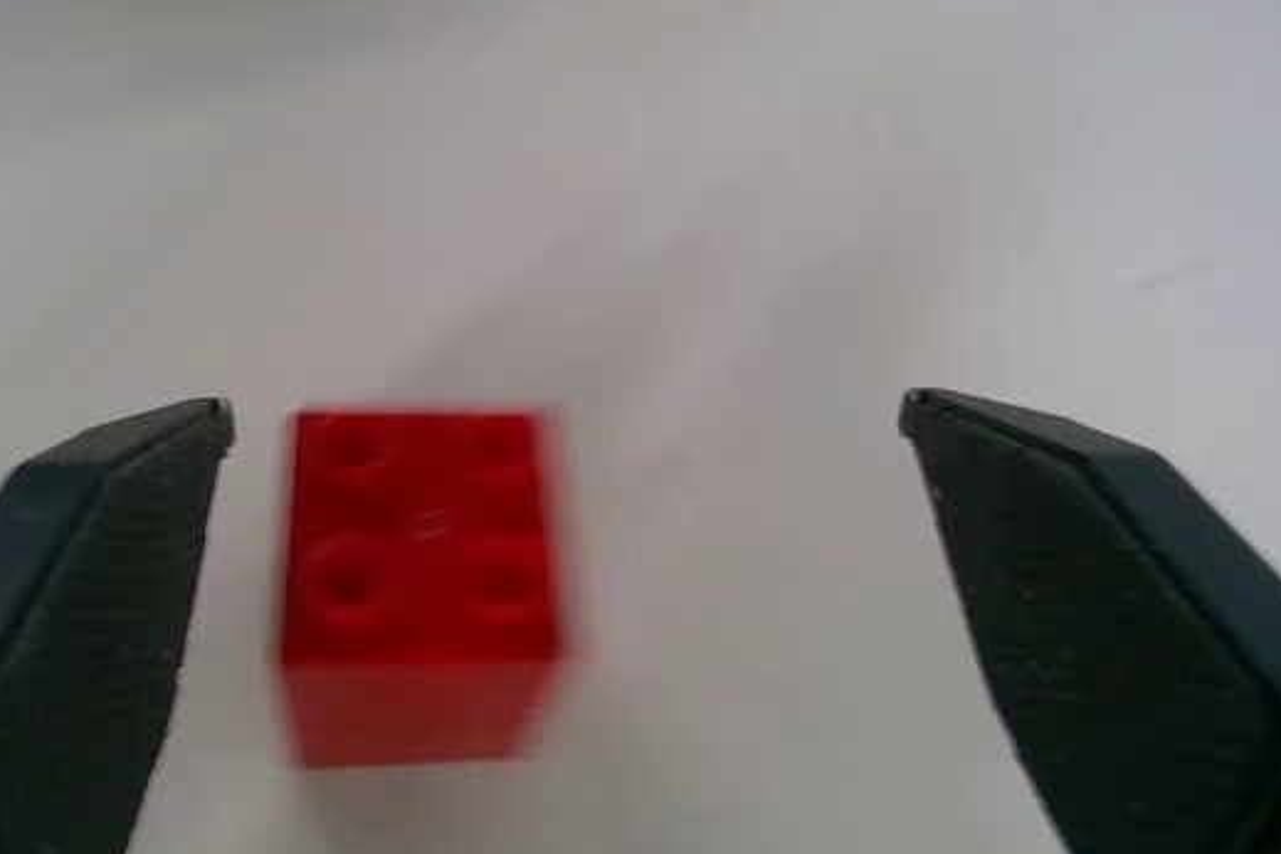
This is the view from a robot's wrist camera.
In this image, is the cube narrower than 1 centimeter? No.
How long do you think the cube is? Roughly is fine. Approx. 5 centimeters.
